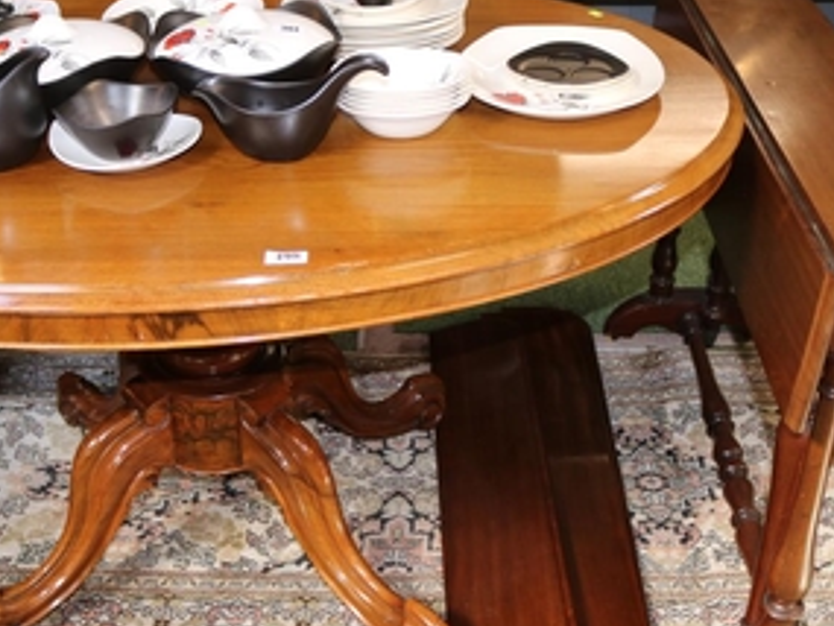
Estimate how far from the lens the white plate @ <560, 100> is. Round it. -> I'd say 2.0 m.
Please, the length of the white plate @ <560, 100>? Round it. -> 0.2 m, roughly.
